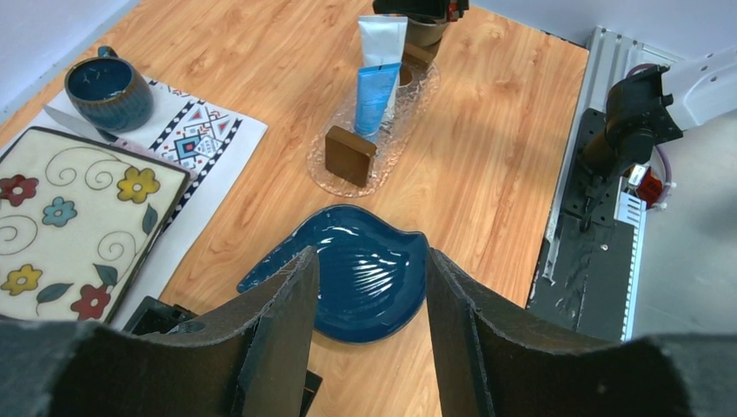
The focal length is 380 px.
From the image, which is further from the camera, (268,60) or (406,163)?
(268,60)

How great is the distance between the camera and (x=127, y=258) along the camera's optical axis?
1.351 feet

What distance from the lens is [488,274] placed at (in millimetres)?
469

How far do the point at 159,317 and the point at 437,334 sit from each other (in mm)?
321

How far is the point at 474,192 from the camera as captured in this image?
51.6 cm

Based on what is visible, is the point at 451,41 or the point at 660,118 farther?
the point at 451,41

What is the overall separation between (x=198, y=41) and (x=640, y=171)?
70.1 cm

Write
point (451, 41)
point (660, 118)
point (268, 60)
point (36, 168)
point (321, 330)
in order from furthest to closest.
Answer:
point (451, 41)
point (268, 60)
point (36, 168)
point (660, 118)
point (321, 330)

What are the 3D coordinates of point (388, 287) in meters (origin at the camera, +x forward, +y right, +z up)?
(0.424, 0.015, -0.086)

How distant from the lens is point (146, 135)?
19.44 inches

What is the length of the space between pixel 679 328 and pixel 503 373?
0.551 m

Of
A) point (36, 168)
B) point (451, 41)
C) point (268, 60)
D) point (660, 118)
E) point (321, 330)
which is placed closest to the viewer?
point (321, 330)

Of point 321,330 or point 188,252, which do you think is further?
point 188,252

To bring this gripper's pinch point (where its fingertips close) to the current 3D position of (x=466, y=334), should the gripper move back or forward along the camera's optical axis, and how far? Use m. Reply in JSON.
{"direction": "back", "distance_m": 0.065}

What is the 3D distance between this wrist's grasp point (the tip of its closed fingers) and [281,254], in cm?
29.5

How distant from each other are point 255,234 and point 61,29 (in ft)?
1.385

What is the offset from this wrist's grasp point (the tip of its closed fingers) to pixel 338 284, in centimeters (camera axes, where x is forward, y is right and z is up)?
(27.1, -4.0, -6.4)

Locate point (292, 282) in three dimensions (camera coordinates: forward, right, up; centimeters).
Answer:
(10.3, -2.3, -1.9)

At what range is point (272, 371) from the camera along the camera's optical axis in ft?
0.256

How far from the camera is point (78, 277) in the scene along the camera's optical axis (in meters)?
0.402

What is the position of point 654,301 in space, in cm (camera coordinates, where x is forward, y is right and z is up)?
(47.5, 35.7, -11.4)

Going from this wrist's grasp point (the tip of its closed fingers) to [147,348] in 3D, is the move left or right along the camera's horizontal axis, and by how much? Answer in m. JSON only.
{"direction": "left", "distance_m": 0.023}

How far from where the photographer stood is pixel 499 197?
1.697 feet

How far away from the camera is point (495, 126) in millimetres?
568

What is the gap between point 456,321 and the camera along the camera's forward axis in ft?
0.306

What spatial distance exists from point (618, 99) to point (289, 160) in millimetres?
419

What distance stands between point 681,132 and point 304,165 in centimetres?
45.0
